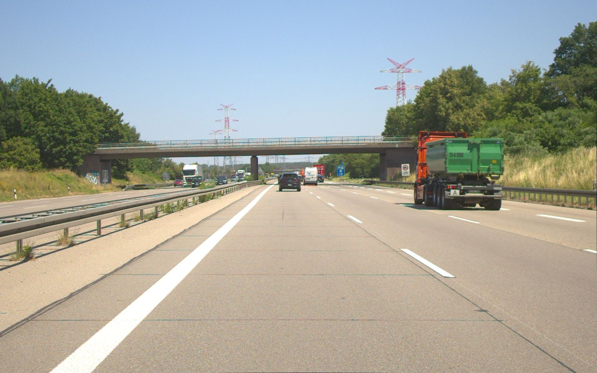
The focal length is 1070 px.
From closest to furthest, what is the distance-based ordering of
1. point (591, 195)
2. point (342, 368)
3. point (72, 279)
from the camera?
point (342, 368) → point (72, 279) → point (591, 195)

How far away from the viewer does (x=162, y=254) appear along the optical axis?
19.6 metres

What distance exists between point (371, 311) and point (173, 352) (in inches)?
129

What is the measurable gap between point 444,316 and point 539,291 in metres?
2.96

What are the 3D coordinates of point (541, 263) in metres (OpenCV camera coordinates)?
(4.23, 1.39, 18.39)

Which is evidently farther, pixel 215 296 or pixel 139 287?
pixel 139 287

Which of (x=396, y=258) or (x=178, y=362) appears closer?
(x=178, y=362)

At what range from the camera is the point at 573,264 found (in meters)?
18.2

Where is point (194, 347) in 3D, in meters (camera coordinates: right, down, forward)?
(-0.90, 1.44, 9.37)

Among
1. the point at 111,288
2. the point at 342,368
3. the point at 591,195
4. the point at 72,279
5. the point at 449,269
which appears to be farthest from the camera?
the point at 591,195

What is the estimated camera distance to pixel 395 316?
1144 cm

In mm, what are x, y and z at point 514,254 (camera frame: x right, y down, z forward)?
(4132, 1352, 20168)

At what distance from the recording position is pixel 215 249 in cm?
2080

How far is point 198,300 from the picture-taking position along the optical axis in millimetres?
12722

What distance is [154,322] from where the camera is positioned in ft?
35.8

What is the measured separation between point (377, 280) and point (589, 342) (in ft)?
18.6

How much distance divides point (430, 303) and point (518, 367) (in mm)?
4176

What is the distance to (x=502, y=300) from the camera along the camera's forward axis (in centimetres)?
1297

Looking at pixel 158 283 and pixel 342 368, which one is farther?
pixel 158 283

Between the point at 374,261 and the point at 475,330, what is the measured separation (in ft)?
26.4

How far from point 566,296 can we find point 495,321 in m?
2.62

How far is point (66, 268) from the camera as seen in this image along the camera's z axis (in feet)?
55.2

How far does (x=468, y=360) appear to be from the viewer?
874 centimetres
